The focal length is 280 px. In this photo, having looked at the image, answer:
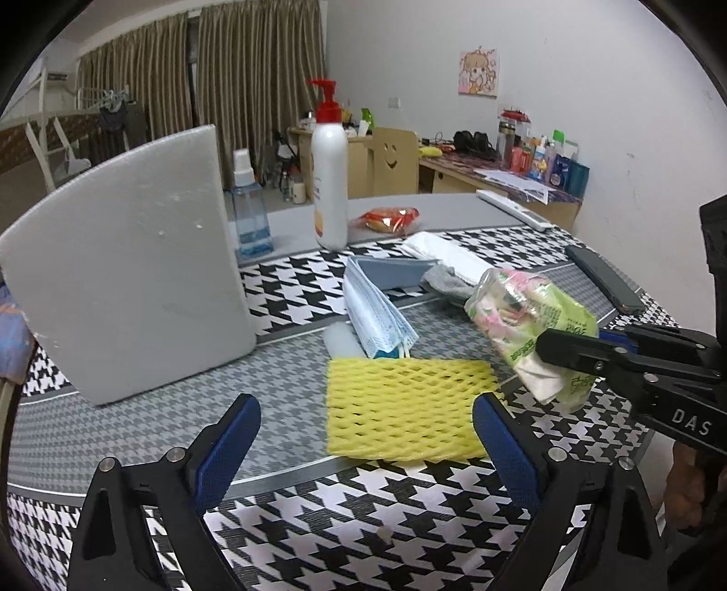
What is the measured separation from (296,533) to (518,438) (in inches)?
4.60

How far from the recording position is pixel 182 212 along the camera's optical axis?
0.113m

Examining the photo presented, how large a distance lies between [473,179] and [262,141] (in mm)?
3217

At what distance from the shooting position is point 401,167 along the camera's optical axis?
1.018 m

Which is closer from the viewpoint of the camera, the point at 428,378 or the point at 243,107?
the point at 428,378

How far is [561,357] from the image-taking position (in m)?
0.117

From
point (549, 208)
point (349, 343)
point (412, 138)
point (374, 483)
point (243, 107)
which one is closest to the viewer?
point (374, 483)

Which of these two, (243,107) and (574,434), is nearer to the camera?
(574,434)

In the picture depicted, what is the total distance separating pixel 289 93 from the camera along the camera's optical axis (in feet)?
8.448

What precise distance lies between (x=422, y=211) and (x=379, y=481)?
406 millimetres

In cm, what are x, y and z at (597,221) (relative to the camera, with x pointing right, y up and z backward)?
(95.2, 39.2, -80.8)

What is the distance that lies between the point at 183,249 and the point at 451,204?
47.3cm

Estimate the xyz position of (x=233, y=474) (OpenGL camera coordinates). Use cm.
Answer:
(-4.6, -5.5, -7.8)

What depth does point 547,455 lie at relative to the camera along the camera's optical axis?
64 millimetres

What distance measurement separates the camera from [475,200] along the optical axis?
0.523 metres

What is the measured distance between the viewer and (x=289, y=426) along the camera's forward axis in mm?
159

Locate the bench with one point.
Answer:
(136, 437)

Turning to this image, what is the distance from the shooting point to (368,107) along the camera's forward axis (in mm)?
2076
